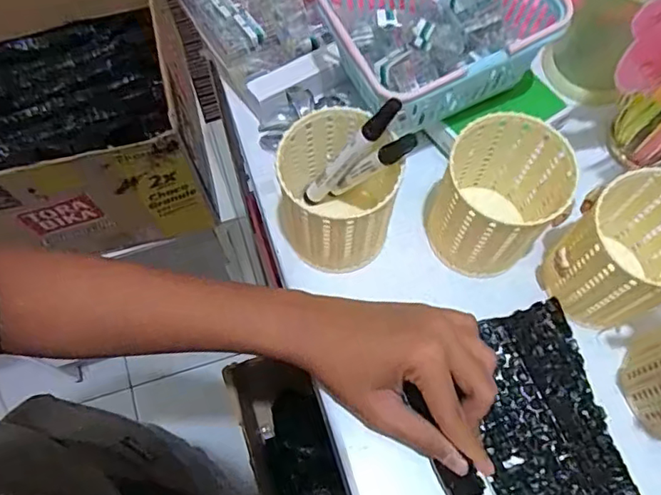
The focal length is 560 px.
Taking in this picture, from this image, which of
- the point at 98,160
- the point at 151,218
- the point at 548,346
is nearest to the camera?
the point at 548,346

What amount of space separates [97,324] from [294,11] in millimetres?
332

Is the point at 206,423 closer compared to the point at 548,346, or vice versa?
the point at 548,346

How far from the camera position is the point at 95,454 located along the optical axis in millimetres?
497

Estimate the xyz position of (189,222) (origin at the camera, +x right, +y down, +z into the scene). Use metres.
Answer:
(-0.212, -0.035, 0.845)

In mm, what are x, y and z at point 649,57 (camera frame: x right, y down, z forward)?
(205, -122, 372)

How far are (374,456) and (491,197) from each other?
0.404m

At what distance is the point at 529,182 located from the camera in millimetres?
438

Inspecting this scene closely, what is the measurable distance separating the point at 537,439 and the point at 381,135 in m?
0.242

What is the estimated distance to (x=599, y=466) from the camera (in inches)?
15.22

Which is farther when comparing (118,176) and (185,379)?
(185,379)

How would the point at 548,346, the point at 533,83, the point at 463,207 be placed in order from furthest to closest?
the point at 533,83 > the point at 548,346 > the point at 463,207

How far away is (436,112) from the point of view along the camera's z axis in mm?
458

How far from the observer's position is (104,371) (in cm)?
144.5

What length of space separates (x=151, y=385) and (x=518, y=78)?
50.34 inches

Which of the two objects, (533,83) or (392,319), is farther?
(533,83)

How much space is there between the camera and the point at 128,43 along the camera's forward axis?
0.911m

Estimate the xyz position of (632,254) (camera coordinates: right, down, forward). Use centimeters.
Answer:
(24.3, 0.7, 45.5)

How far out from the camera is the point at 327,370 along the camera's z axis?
373mm

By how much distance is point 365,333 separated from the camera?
0.376 meters

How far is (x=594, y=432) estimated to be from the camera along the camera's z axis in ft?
1.290

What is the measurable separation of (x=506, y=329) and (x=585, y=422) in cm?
8.5

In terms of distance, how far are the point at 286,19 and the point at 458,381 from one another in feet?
1.190
